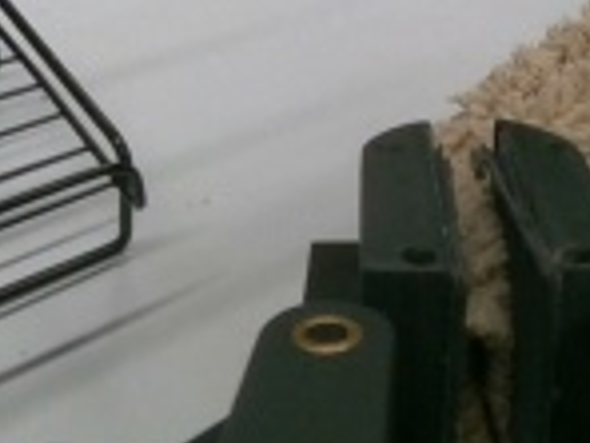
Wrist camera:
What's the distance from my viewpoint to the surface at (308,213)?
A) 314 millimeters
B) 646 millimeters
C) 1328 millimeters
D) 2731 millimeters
A
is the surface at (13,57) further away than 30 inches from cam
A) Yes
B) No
B
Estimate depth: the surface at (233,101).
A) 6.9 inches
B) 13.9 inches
B
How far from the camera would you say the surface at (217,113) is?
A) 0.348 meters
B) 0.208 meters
A
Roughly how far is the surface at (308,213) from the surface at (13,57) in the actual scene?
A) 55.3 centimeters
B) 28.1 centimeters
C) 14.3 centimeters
C
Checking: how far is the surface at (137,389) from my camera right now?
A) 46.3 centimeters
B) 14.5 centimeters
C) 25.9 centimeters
C
